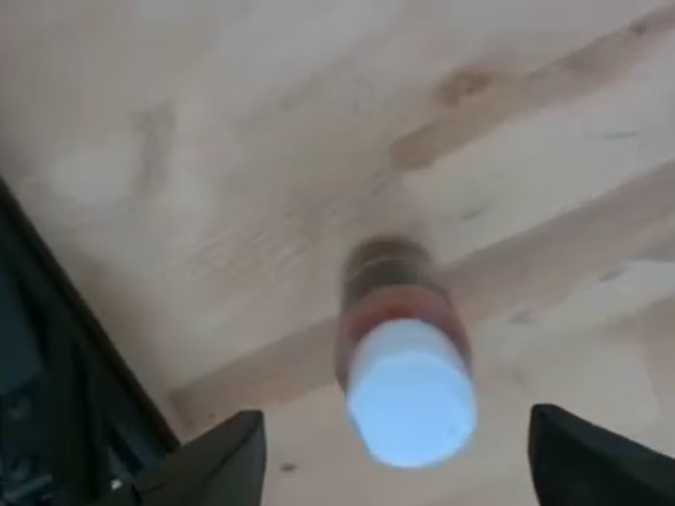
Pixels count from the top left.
Does the white cap fit in 5 centimetres of space side to side?
[a] Yes [b] No
[a] Yes

Can you tell how far the white cap is from the camera?
[a] 34.6 centimetres [b] 20.4 centimetres [c] 12.0 centimetres
[c] 12.0 centimetres

Let me know the depth of the black frame rail.
[a] 88.9 centimetres [b] 29.7 centimetres [c] 51.4 centimetres [d] 17.2 centimetres
[d] 17.2 centimetres

